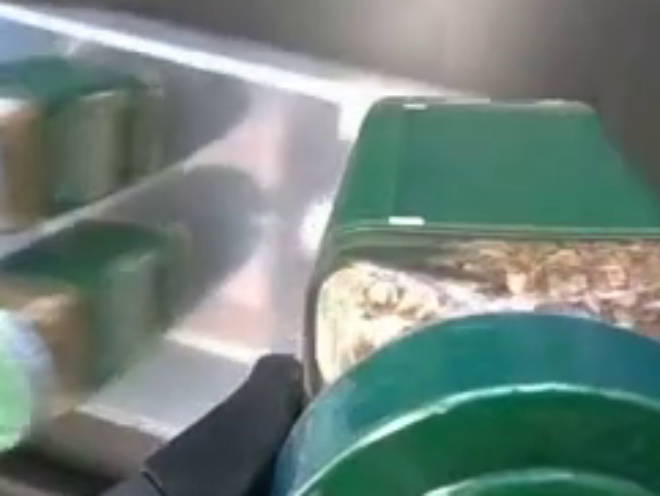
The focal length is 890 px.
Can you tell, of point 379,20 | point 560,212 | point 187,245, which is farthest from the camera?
point 187,245

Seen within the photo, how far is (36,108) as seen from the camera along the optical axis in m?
0.269

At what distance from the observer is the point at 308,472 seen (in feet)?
0.219

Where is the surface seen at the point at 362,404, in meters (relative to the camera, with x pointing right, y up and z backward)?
(0.003, -0.012, -0.069)

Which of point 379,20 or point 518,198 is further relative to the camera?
point 379,20

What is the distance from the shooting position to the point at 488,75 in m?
0.308

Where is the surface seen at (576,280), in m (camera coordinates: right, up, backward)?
(0.025, -0.003, -0.086)

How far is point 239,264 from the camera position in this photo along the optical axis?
354mm

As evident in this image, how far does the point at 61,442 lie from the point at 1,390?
6.00 inches

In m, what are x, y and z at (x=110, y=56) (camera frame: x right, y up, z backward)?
(-0.078, 0.069, -0.329)

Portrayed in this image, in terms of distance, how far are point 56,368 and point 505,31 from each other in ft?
0.599

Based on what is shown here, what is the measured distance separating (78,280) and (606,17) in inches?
7.62

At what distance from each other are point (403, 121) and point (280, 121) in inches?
7.79

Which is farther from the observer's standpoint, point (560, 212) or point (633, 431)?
point (560, 212)

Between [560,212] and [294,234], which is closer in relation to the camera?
[560,212]

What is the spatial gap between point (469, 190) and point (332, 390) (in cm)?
3.9

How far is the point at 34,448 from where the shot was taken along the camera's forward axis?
411mm

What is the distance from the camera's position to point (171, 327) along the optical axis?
1.196 ft

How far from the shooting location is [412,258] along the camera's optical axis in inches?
3.55

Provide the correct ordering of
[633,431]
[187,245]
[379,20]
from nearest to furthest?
1. [633,431]
2. [379,20]
3. [187,245]

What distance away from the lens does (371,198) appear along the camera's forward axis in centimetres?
10.3

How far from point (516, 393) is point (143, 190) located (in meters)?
0.308

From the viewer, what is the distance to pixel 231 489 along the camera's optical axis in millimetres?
71
